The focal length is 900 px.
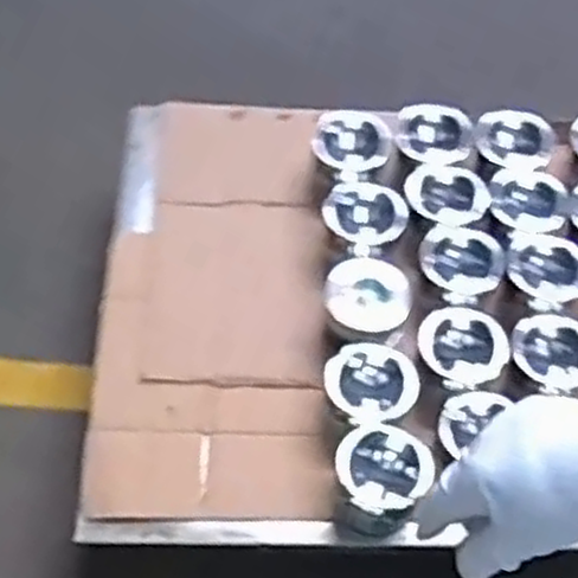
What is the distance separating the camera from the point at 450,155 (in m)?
1.384

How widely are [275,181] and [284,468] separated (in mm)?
457

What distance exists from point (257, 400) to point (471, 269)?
36.5cm

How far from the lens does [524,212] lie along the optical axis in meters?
1.356

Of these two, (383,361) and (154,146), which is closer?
(383,361)

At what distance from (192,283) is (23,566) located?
0.464 m

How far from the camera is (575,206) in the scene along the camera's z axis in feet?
4.447

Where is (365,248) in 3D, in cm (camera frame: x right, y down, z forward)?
(11.2, -6.0, 131.2)

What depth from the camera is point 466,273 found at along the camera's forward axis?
4.303ft

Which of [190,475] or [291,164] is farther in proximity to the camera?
[291,164]

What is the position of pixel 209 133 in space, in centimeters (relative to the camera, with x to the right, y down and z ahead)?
(-12.7, -24.8, 145.5)

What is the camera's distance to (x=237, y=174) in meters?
1.423

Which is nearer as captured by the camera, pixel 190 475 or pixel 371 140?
pixel 190 475

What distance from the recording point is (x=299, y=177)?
1.411 meters

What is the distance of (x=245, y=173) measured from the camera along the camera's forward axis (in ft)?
4.672

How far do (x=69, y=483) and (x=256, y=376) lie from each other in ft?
1.036

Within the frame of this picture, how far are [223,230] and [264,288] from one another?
118 mm

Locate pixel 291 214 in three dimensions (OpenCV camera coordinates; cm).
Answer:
(0.5, -11.4, 140.0)

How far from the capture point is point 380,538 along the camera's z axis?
3.771 ft

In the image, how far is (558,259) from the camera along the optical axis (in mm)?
1303

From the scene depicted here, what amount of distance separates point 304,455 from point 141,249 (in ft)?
1.323
